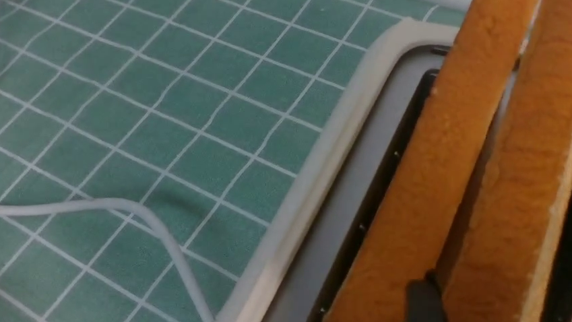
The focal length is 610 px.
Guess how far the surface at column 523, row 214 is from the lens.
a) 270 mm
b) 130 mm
b
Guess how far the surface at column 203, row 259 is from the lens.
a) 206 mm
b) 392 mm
b
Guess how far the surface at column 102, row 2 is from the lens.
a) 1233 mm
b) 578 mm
b
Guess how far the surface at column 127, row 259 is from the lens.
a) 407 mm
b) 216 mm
a
